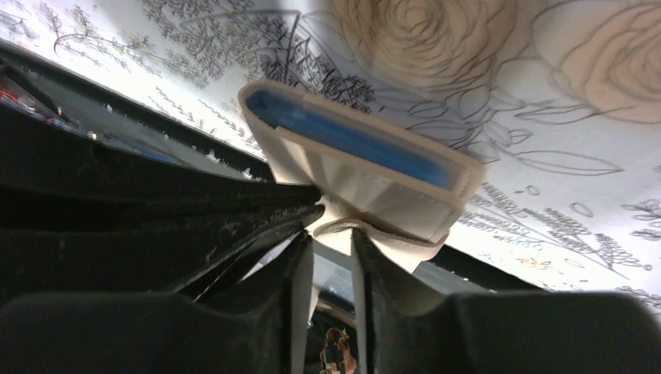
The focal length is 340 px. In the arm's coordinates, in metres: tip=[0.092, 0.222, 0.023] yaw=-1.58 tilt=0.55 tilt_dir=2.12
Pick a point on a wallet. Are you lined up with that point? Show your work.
Wallet: at (397, 183)
Spot straight below the gripper: (332, 230)
Gap right in the image ≈ 0.018 m
Gap up in the image ≈ 0.056 m
Image right, in the arm's axes = (cos(yaw), sin(yaw)) = (cos(-1.58), sin(-1.58)) = (-0.009, -1.000)
Image up, in the arm's axes = (-sin(yaw), cos(yaw)) = (1.000, -0.009)
Move = gap right × image right + gap up × image up = 0.018 × (-0.009, -1.000) + 0.056 × (1.000, -0.009) = (0.056, -0.019) m
New position = tip + move = (0.092, 0.222) + (0.056, -0.019) = (0.148, 0.203) m
Length of the move = √(0.056² + (-0.019)²) = 0.059 m
Lined up (within 0.02 m)? 0.059 ≥ 0.02, so no
